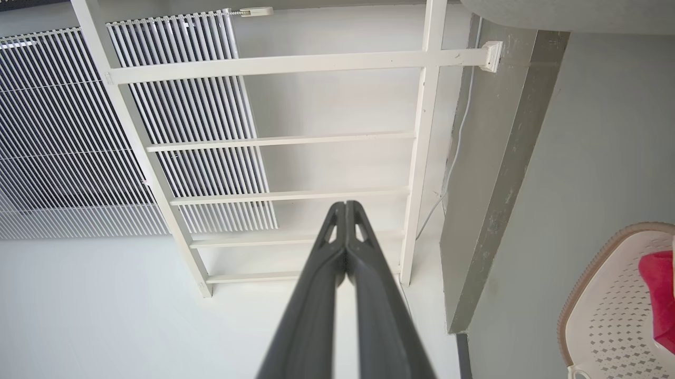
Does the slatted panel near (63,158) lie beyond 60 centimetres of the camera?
yes
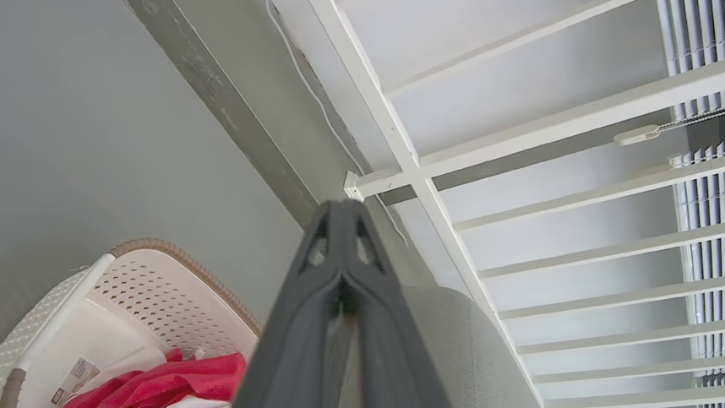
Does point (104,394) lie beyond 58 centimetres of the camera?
no
